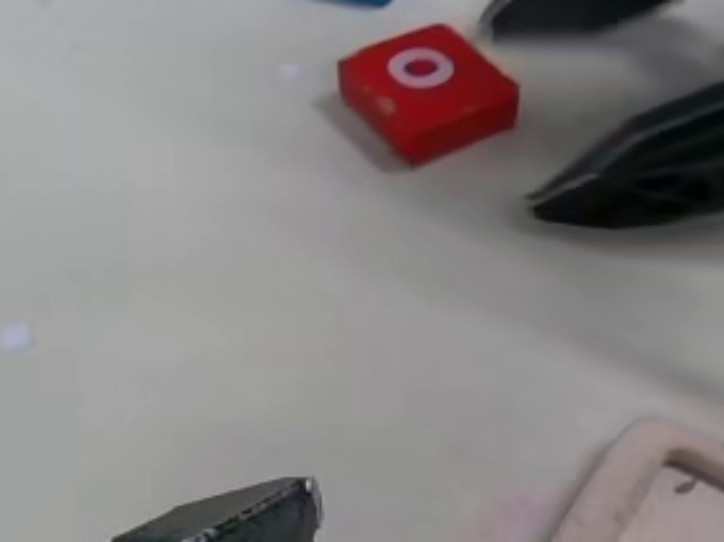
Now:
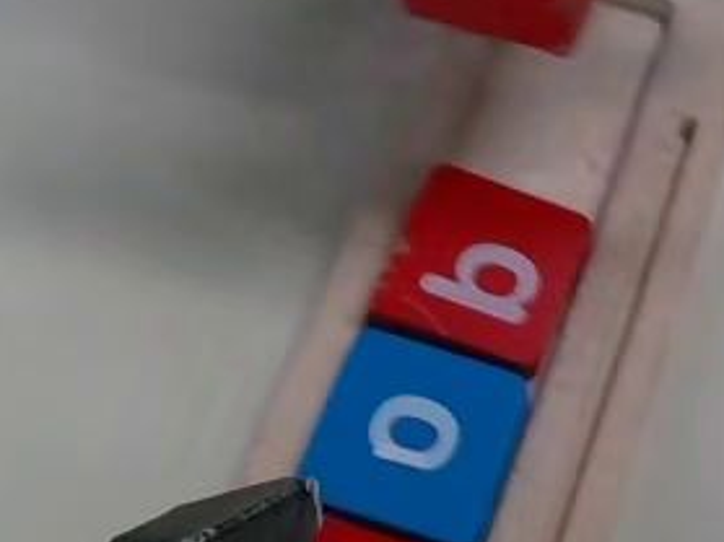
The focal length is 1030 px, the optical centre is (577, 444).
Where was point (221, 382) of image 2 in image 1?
out of view
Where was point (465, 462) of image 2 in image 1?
out of view
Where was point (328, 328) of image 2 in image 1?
out of view
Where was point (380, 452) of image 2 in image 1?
out of view
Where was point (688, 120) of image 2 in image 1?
out of view
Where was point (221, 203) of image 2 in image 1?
out of view
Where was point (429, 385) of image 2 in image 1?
out of view
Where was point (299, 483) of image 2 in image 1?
on the gripper
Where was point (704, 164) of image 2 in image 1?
out of view
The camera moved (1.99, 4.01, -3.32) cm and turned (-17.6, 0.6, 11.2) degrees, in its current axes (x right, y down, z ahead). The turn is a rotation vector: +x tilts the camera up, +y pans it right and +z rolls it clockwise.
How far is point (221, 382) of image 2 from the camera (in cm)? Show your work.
In image 1: out of view, so can't triangulate
Estimated depth: about 17.0 cm
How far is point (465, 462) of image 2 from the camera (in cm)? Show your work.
In image 1: out of view, so can't triangulate
Estimated depth: about 16.3 cm
